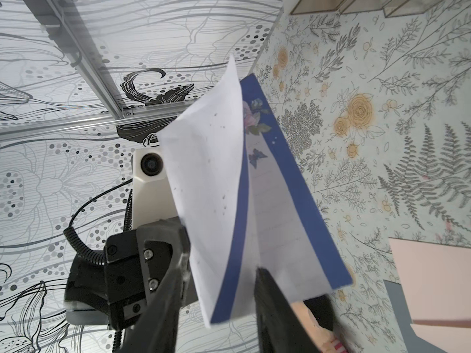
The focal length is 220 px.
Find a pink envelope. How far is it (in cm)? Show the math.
Pixel: (466, 287)
Opposite edges: (458, 327), (469, 248)
Apparent span = √((469 - 458)² + (327 - 248)²) = 80 px
Physical span ≈ 8.4 cm
Depth = focal length × physical span / apparent span = 220 × 8.4 / 80 = 23.1 cm
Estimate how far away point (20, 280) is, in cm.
65.2
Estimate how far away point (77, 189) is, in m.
0.725
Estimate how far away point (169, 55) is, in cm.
55.6
